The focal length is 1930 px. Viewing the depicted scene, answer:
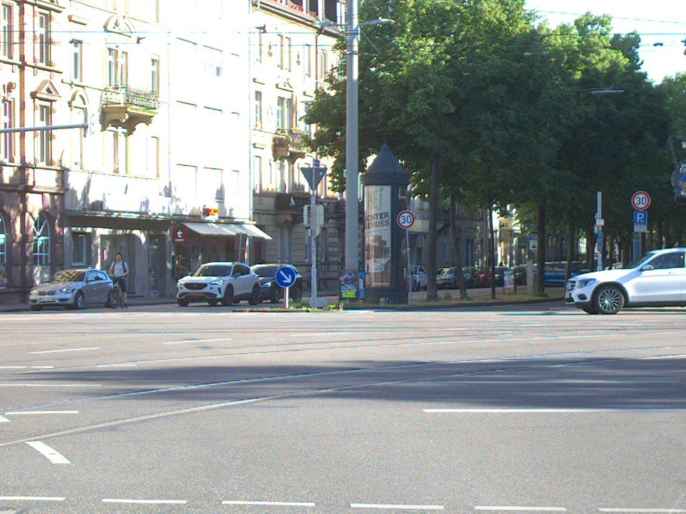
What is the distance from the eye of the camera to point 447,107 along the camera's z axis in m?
67.5

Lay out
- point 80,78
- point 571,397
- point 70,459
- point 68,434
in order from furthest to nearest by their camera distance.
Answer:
point 80,78 → point 571,397 → point 68,434 → point 70,459

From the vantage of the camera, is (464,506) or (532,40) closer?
(464,506)

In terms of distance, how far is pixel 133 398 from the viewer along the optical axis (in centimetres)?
1818

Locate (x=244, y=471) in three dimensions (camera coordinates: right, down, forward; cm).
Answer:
(-63, 138, 1245)

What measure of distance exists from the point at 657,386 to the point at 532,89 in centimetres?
5072

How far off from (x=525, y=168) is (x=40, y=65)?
20244mm

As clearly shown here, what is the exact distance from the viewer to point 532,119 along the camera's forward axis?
6879 cm

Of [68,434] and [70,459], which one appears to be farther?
[68,434]

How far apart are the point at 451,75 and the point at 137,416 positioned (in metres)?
50.8

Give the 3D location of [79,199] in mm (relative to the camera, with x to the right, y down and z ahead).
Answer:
(-10440, -2241, 76560)

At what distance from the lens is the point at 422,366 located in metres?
23.0

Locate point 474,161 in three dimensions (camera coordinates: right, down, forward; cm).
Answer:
(510, -367, 7468)

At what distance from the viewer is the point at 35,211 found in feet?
240

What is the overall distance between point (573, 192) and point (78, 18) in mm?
21217

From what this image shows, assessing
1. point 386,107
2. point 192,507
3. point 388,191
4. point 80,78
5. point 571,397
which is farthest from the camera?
point 80,78

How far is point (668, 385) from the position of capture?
19.9m

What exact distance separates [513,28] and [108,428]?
5651cm

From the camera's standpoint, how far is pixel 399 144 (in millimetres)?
70456

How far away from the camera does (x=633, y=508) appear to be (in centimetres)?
1110

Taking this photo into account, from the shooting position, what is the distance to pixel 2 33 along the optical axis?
7098 centimetres

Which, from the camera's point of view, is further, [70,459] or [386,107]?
[386,107]

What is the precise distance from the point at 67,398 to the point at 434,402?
3392 millimetres
